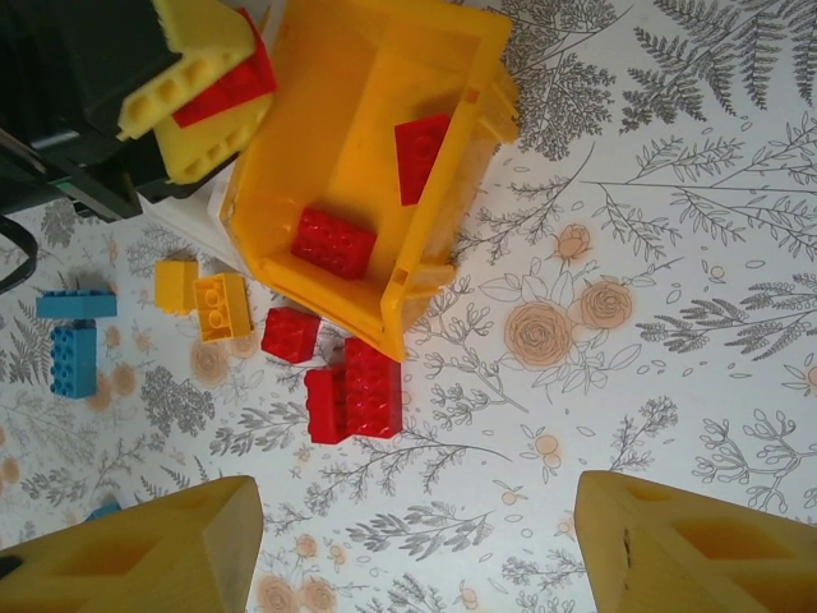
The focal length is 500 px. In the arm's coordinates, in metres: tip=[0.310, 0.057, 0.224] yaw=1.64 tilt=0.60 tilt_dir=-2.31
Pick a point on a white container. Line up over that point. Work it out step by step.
White container: pixel (193, 220)
Where the gripper would land: (571, 359)
Error right in the picture ≈ -0.240 m
Error up in the picture ≈ 0.091 m
Picture right, in the arm's axes = (cos(yaw), sin(yaw)) = (cos(1.64), sin(1.64)) = (-0.069, 0.998)
Picture up, in the arm's axes = (-sin(yaw), cos(yaw)) = (-0.998, -0.069)
Move = error right × picture right + error up × picture up = -0.240 × (-0.069, 0.998) + 0.091 × (-0.998, -0.069) = (-0.074, -0.246) m
Target = tip + move = (0.310, 0.057) + (-0.074, -0.246) = (0.236, -0.189) m
Distance to move = √((-0.074)² + (-0.246)²) = 0.257 m
Lined up before moving (within 0.02 m)? 0.257 ≥ 0.02, so no
